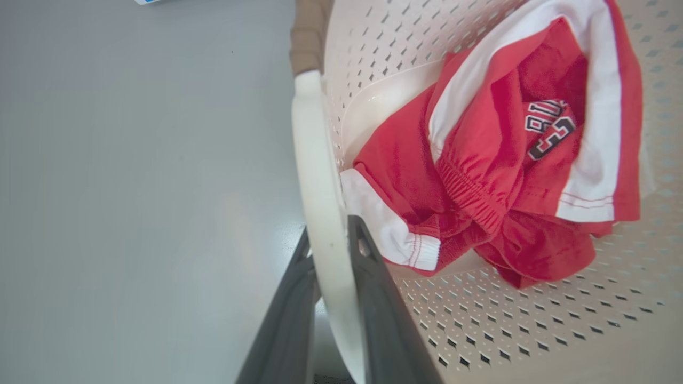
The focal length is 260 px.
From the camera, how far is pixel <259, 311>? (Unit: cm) 23.5 centimeters
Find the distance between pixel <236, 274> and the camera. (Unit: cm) 23.0 centimeters
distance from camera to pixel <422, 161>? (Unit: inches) 7.6 inches
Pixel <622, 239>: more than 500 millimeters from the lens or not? no
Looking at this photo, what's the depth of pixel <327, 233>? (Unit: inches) 2.8 inches
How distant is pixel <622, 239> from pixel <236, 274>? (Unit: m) 0.329 meters
